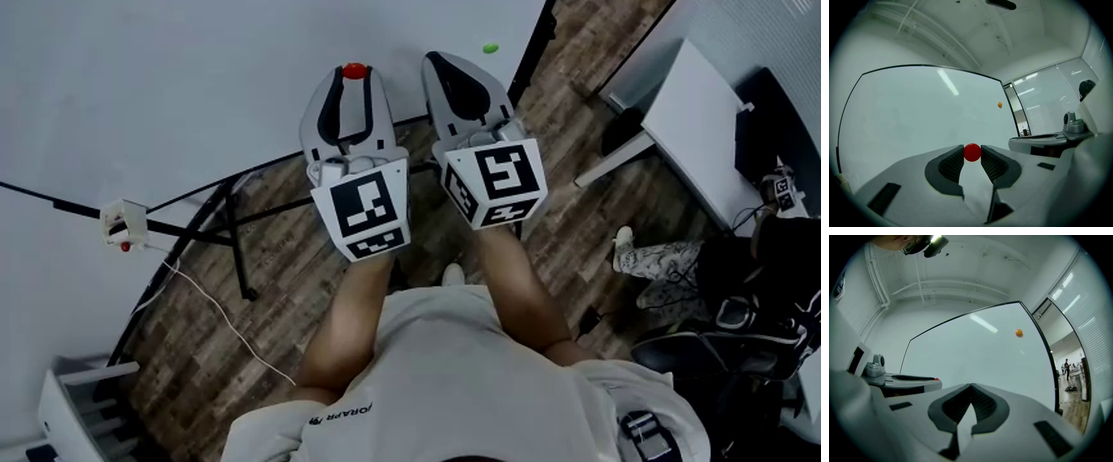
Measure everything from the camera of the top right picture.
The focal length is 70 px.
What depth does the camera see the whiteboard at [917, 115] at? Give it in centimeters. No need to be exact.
Around 20 centimeters
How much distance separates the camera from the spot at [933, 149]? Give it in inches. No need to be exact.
Around 7 inches
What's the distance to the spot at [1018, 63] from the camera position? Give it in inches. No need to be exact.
Around 54 inches
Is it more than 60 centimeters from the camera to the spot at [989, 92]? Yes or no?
No
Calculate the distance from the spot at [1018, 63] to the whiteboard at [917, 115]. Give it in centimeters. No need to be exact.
Around 232 centimeters
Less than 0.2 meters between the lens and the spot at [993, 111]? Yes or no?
No
